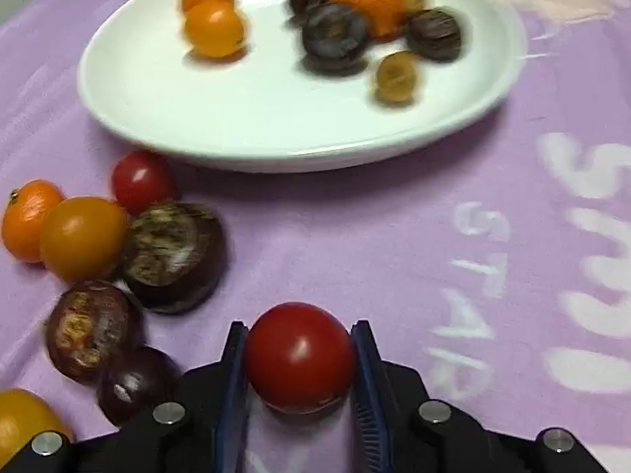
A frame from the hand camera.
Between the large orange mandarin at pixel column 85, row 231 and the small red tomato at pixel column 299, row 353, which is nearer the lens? the small red tomato
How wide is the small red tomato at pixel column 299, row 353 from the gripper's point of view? 29 mm
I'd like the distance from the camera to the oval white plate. 201 mm
